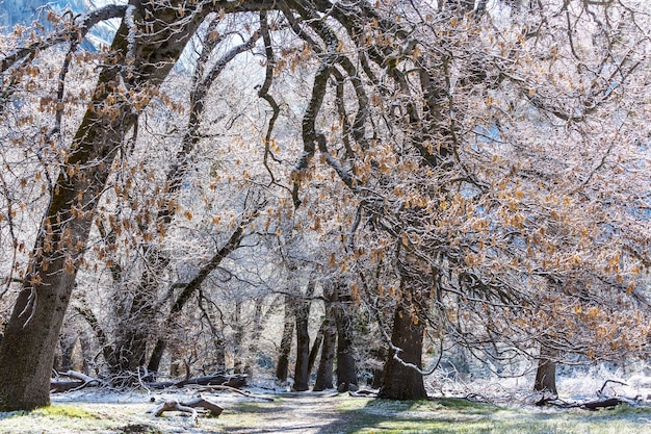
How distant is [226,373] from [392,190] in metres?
12.3

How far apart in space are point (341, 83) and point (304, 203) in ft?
5.47

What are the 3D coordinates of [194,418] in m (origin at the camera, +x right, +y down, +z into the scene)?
(-2.09, 3.22, 10.31)

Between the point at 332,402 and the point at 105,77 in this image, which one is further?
the point at 332,402

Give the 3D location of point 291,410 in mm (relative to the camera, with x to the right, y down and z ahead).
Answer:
(-764, 4370, 14578)

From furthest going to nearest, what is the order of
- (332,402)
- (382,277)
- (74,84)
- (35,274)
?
(332,402) → (74,84) → (382,277) → (35,274)

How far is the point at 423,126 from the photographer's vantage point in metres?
8.34

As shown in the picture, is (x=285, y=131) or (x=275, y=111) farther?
(x=285, y=131)

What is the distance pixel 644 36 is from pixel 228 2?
235 inches

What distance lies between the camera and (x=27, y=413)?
27.4 ft

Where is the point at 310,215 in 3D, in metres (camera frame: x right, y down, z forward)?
(-0.17, -0.01, 7.09)

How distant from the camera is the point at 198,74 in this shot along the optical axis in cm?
1411

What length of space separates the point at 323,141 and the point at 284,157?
676 cm

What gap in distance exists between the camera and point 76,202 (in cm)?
838

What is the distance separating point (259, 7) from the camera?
29.2ft

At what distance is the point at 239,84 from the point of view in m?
17.1

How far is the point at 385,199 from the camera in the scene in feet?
22.6

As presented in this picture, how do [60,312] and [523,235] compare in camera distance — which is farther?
[60,312]

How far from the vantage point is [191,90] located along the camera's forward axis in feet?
47.8

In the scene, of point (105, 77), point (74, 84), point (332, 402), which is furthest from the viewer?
point (332, 402)

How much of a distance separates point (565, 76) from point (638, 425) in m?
5.29

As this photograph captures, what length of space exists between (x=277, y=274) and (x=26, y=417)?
40.8 feet

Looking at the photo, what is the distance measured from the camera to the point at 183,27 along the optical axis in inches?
346
